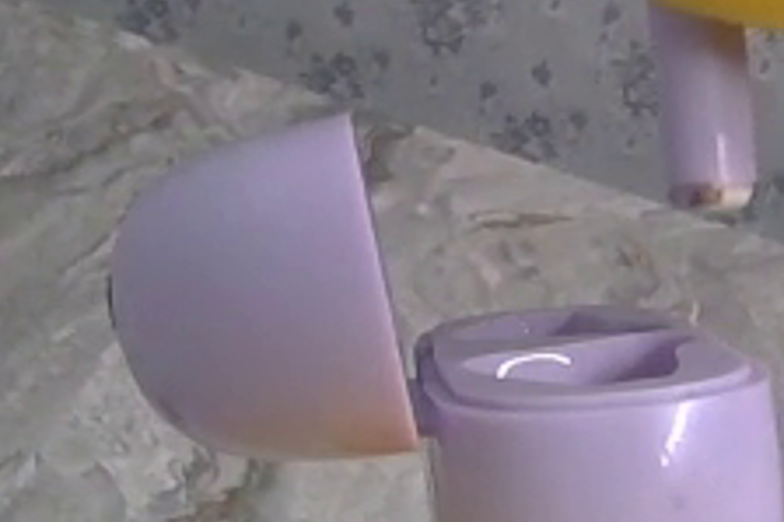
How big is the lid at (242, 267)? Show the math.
Real size: about 1.8 cm
Opposite edges: (218, 150), (281, 456)
Size in pixels = sqrt((281 - 218)^2 + (456 - 150)^2) = 312 px
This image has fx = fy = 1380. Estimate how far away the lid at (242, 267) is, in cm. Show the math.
Depth = focal length * real size / size in pixels = 1380 * 1.8 / 312 = 8.0 cm
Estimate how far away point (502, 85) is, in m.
0.762
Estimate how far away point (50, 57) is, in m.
0.682
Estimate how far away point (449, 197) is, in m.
0.651
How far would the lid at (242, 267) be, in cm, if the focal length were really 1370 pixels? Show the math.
Depth = focal length * real size / size in pixels = 1370 * 1.8 / 312 = 7.9 cm
